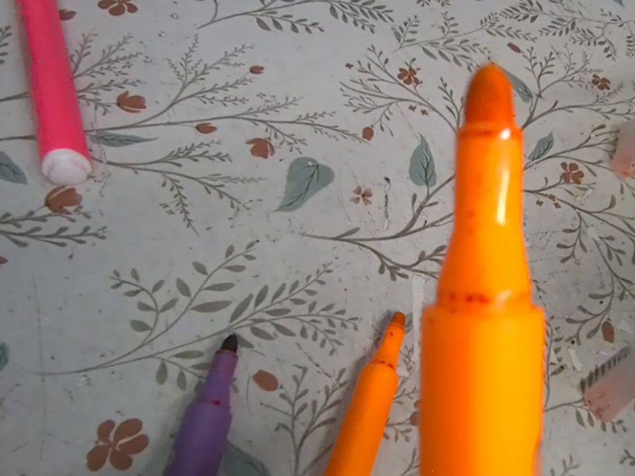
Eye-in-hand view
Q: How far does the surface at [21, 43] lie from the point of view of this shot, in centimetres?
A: 27.5 centimetres
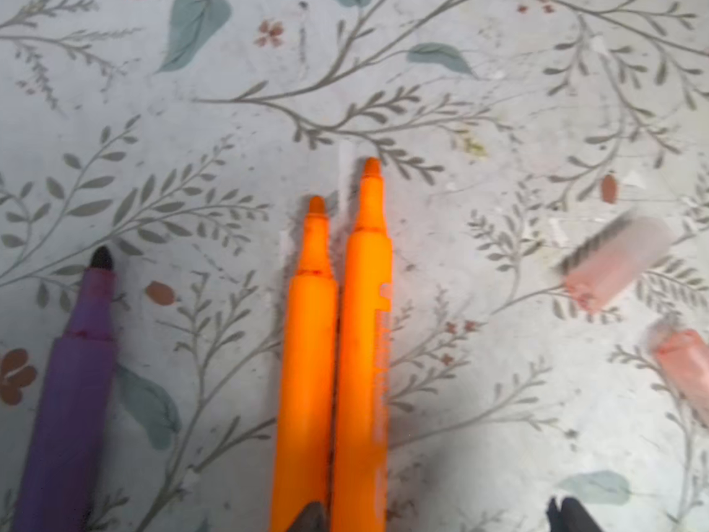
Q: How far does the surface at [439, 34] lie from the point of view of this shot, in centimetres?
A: 15.7 centimetres
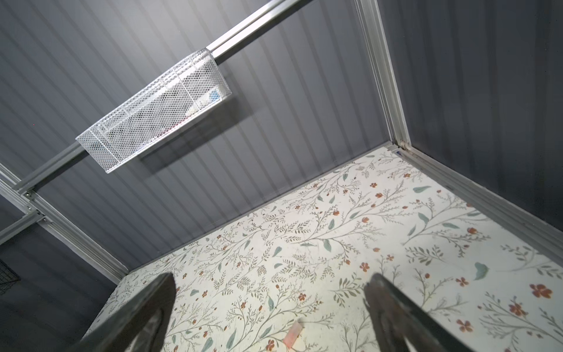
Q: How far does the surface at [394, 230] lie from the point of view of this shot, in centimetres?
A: 37.9 centimetres
